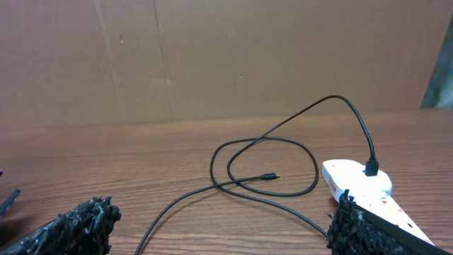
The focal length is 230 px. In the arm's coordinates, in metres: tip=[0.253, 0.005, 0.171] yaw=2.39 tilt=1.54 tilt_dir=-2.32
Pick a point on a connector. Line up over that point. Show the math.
Connector: pixel (371, 166)
Where the gripper would land: below the picture
Gap right in the picture: about 0.177 m
Gap up in the picture: about 0.168 m
Picture right, in the arm's axes = (cos(yaw), sin(yaw)) = (cos(2.39), sin(2.39)) = (-0.731, 0.683)
Picture up, in the arm's axes = (-sin(yaw), cos(yaw)) = (-0.683, -0.731)
Move = gap right * picture right + gap up * picture up = 0.177 * (-0.731, 0.683) + 0.168 * (-0.683, -0.731) = (-0.244, -0.002) m
New position = tip + move = (0.253, 0.005) + (-0.244, -0.002) = (0.009, 0.003) m
Length of the move = sqrt((-0.244)^2 + (-0.002)^2) = 0.244 m
Lined up before moving (within 0.02 m)? 0.244 >= 0.02, so no
